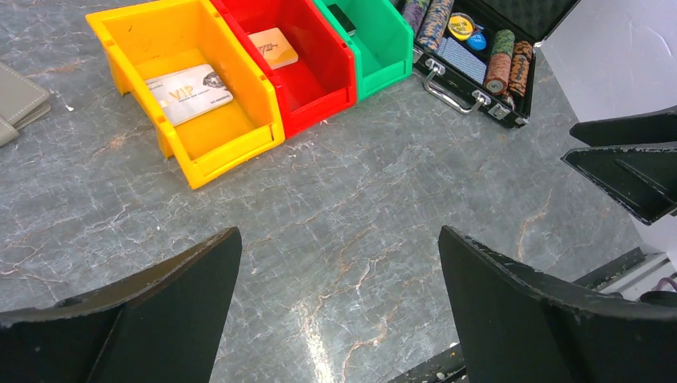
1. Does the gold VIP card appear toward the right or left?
left
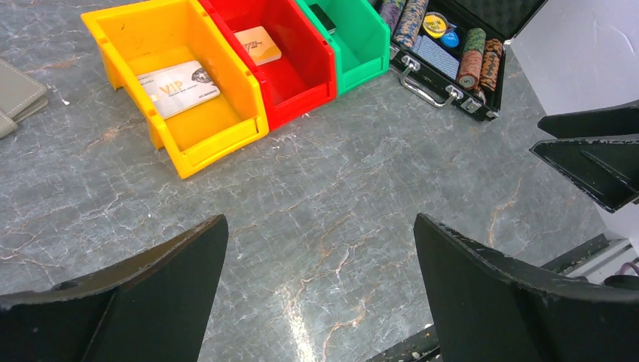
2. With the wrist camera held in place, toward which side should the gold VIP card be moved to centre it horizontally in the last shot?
right
